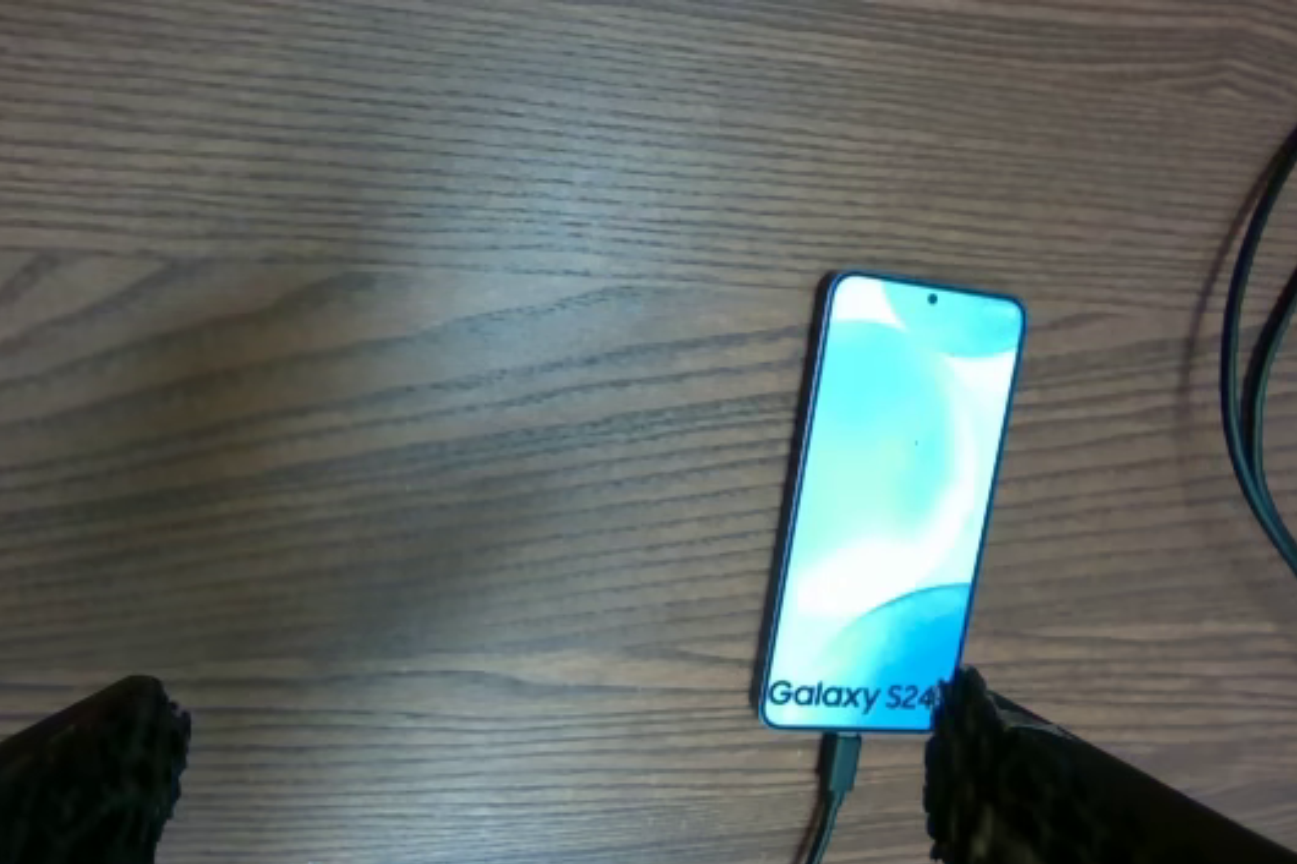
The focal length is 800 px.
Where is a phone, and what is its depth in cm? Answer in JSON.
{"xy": [914, 358], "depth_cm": 26.5}
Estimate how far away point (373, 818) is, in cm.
25.9
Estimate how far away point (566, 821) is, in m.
0.273
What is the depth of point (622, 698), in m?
0.271
